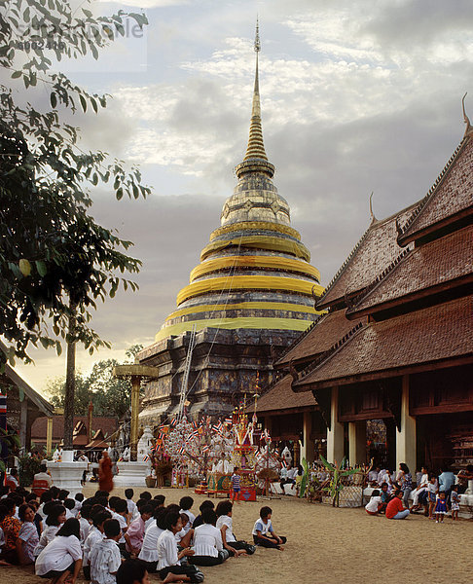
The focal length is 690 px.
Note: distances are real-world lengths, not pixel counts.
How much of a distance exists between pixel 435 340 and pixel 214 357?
61.5ft

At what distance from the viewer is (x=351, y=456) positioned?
19.8 metres

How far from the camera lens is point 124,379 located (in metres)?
31.2

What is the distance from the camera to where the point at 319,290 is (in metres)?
37.8

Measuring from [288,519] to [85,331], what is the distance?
8214mm

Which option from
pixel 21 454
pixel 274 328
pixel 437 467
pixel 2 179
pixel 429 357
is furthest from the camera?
pixel 274 328

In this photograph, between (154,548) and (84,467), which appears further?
(84,467)

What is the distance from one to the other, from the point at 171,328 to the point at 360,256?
568 inches

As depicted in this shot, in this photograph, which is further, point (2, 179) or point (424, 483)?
point (424, 483)

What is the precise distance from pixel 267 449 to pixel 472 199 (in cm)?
907

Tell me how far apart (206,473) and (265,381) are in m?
10.9

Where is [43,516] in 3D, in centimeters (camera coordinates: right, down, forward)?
(-277, 322, 986)

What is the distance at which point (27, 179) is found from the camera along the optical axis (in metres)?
6.22

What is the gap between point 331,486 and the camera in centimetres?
1798

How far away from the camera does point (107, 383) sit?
6631cm

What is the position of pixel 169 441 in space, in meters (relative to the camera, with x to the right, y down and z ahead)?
(-2.37, 5.30, 24.36)

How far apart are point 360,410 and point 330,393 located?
144cm

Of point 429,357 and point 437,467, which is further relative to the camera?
point 437,467

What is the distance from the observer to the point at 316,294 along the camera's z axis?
3709cm

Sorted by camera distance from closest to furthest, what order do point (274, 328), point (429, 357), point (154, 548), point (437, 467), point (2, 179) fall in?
1. point (2, 179)
2. point (154, 548)
3. point (429, 357)
4. point (437, 467)
5. point (274, 328)

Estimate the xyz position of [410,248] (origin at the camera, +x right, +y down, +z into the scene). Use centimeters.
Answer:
(531, -132, 2098)

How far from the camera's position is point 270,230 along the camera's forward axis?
3994cm

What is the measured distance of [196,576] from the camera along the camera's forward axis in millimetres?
7570
